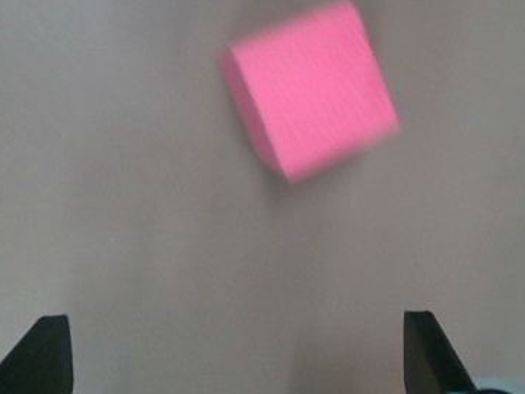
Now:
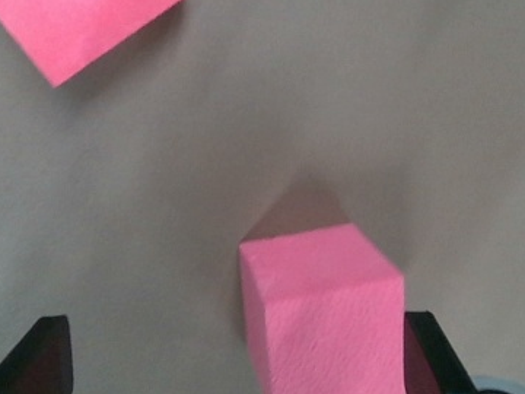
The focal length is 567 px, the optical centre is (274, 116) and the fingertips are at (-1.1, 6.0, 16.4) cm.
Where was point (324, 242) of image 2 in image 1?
[301, 24]
